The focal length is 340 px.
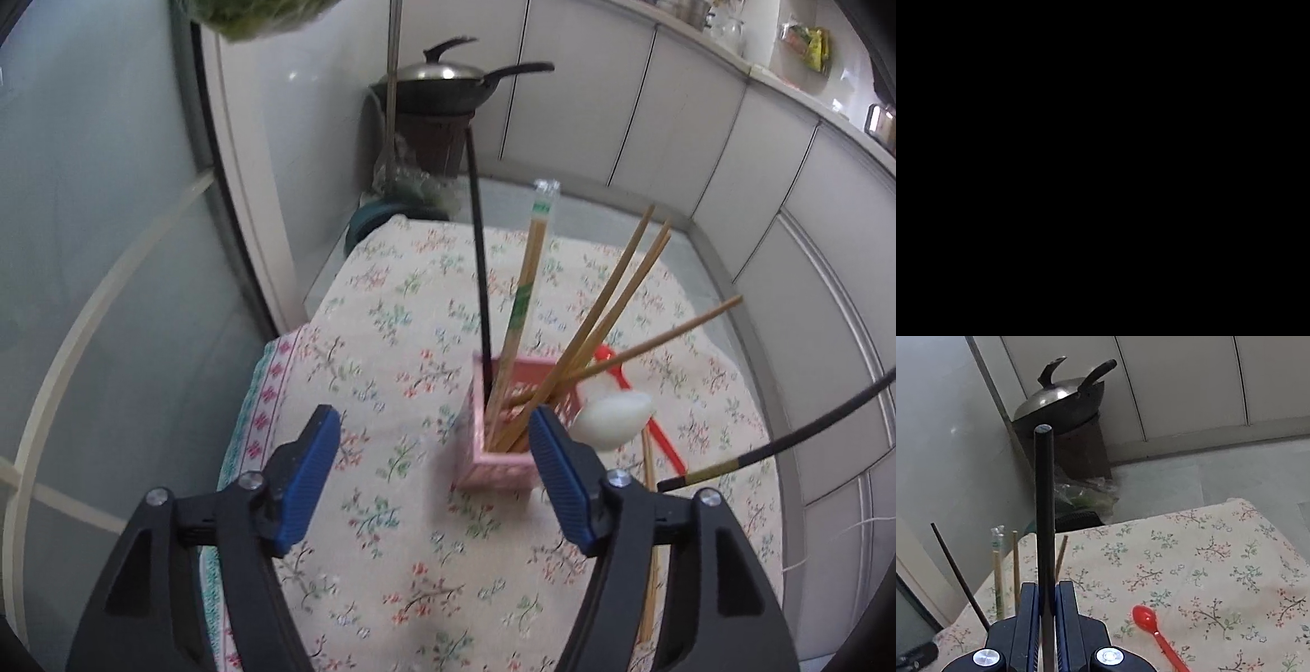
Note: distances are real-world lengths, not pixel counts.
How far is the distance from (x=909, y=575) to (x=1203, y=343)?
1.07 m

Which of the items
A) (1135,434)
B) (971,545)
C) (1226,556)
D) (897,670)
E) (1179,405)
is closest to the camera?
(897,670)

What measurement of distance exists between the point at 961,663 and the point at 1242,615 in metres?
0.39

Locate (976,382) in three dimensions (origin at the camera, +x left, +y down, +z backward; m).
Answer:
(0.373, -0.372, -0.916)

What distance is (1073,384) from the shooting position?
0.92m

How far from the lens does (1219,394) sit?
3.632 feet

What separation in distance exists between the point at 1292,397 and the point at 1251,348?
9.59 inches

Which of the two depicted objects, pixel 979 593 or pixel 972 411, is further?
pixel 972 411

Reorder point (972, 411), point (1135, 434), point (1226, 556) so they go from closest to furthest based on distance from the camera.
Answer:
point (1226, 556) → point (972, 411) → point (1135, 434)

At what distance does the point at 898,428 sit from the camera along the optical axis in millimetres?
615

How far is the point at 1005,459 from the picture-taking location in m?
1.03

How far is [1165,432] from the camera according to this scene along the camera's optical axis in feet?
4.04

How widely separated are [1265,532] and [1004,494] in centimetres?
76.5

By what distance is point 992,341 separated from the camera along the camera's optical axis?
1027mm

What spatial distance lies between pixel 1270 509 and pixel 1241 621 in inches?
24.72

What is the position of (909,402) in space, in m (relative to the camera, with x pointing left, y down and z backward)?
(0.436, -0.236, -0.651)

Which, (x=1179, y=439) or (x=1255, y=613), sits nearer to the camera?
(x=1255, y=613)

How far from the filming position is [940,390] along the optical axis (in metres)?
0.76

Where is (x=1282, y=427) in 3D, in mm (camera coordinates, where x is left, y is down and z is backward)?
(-697, -284, -1132)

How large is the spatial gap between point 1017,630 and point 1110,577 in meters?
0.42

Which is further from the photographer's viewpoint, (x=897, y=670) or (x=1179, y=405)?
(x=1179, y=405)

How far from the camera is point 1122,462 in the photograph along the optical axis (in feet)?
4.39

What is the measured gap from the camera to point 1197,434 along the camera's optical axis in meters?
1.22
